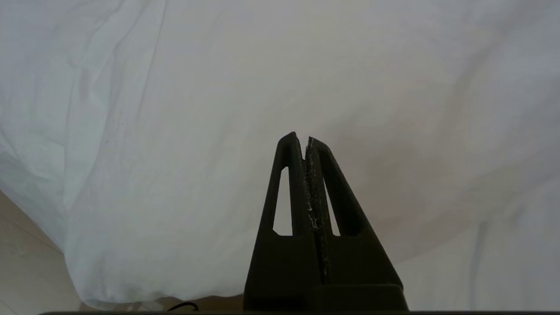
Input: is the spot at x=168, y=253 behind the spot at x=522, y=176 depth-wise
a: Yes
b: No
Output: a
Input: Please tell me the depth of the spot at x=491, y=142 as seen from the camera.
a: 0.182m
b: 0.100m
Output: a
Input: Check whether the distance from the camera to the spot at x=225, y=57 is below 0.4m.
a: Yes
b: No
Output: a
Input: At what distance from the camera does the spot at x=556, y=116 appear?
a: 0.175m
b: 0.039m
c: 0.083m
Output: a
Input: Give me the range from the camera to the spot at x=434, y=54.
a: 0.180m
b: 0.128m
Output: a
